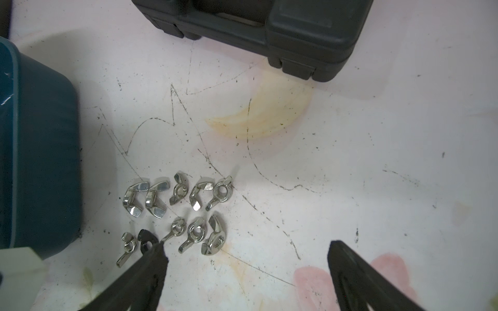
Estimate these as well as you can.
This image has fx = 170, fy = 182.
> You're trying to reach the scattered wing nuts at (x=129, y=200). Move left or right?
left
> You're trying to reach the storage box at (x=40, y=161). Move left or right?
left
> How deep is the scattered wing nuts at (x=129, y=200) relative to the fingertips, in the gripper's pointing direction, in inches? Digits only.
3.5
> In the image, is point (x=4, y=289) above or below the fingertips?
below
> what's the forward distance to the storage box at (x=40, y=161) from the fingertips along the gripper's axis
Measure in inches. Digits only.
3.7
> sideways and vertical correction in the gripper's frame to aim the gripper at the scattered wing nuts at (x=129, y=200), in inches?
5.2 left and 1.8 down
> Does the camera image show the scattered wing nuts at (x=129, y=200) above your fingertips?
yes
